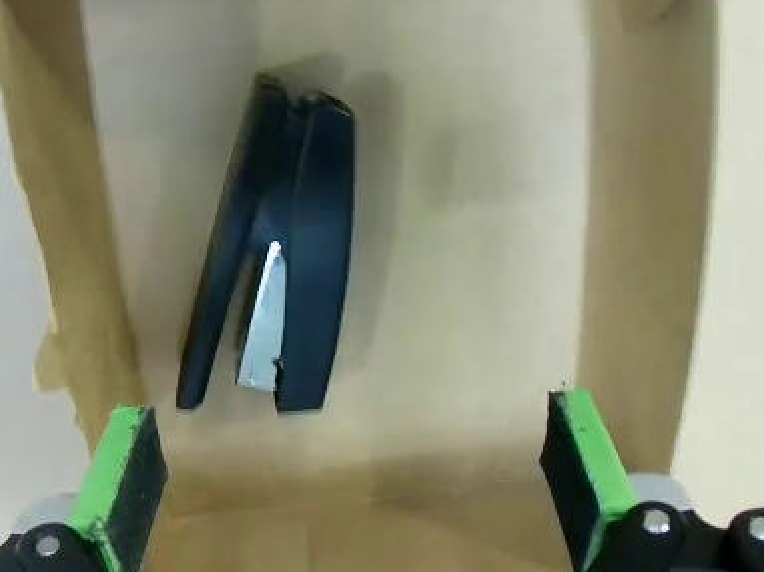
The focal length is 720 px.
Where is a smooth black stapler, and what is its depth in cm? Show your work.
Position in the image: (286, 216)
Edge pixels: (210, 239), (346, 271)
Span in the image = √((346 − 210)² + (271 − 239)²) = 140 px
Actual span ≈ 4.6 cm
Distance = focal length × actual span ÷ span in the image = 720 × 4.6 ÷ 140 = 23.7 cm
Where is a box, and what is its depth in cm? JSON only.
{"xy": [653, 110], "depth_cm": 21.0}
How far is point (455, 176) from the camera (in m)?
0.26
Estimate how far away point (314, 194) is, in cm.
23.1
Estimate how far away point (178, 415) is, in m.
0.28
